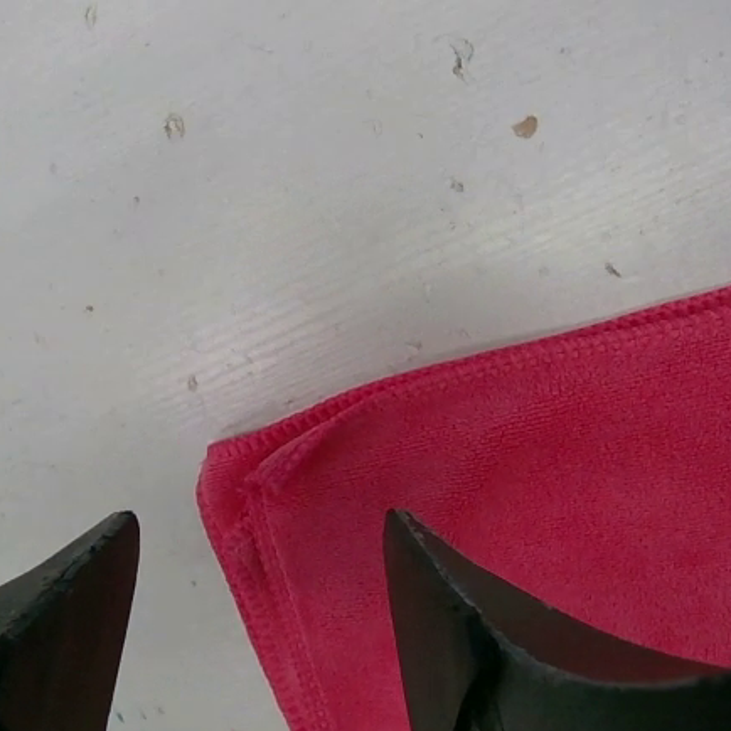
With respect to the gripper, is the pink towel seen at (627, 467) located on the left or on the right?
right
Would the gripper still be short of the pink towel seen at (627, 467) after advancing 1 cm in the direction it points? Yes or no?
yes
